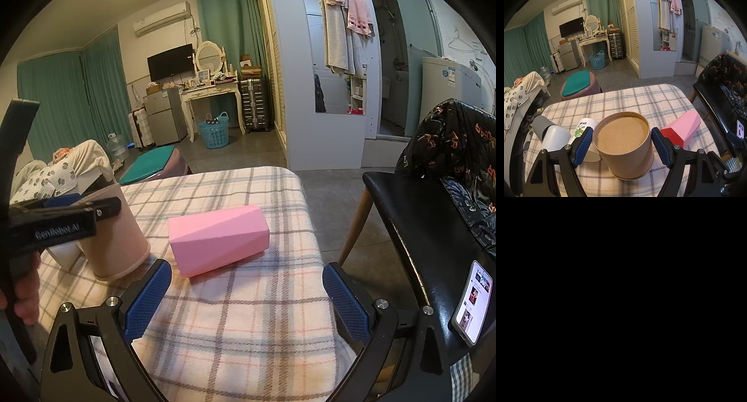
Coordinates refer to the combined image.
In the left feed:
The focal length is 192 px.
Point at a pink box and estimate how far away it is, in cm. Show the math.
Position in the image: (217, 240)
Edges: (172, 250), (265, 218)
Apparent size = sqrt((265 - 172)**2 + (250 - 218)**2) = 98 px
Physical size ~ 9.5 cm
Distance = focal length * physical size / apparent size = 192 * 9.5 / 98 = 18.6 cm
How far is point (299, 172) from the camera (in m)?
1.393
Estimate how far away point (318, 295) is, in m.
0.160
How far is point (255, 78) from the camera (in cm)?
191.1
